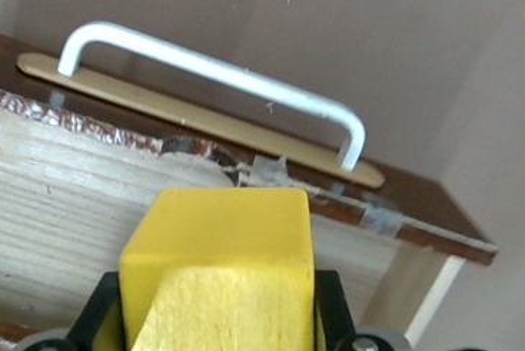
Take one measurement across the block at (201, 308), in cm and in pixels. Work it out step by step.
Physical size ≈ 4.8 cm
Edge pixels: (123, 311), (314, 306)
Size in pixels = √((314 - 123)² + (311 - 306)²) = 191 px
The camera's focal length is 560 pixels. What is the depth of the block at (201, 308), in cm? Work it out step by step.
Depth = focal length · physical size / size in pixels = 560 · 4.8 / 191 = 14.1 cm
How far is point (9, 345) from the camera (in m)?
0.290
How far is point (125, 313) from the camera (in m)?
0.140
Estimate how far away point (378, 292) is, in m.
0.363
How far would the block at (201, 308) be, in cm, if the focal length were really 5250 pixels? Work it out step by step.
Depth = focal length · physical size / size in pixels = 5250 · 4.8 / 191 = 131.9 cm
